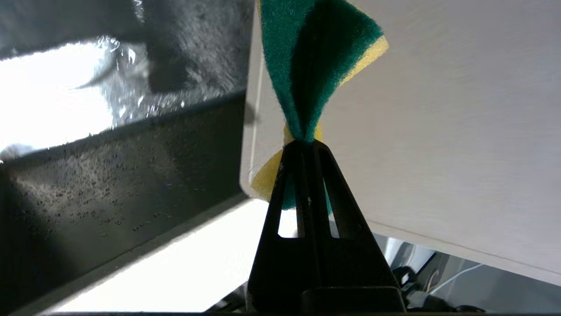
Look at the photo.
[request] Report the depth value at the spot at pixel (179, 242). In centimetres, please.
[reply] About 23.1cm from the camera.
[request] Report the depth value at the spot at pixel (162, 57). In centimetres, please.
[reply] About 37.8cm from the camera.
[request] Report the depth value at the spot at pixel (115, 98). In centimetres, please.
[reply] About 35.6cm from the camera.
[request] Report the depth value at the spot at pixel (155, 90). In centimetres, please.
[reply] About 38.2cm from the camera.
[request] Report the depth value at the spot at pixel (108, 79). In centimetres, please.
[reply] About 34.6cm from the camera.
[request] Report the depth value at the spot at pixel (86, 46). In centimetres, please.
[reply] About 32.4cm from the camera.
